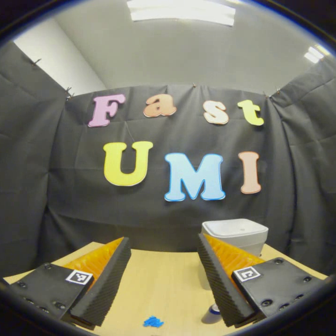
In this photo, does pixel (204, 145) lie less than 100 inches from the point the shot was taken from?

yes

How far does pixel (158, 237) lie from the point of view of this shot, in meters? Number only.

0.902

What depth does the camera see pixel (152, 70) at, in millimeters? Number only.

2129

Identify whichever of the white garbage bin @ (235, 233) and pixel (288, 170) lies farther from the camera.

pixel (288, 170)

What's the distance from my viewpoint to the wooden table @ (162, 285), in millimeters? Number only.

480

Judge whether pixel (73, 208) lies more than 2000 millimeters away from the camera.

no

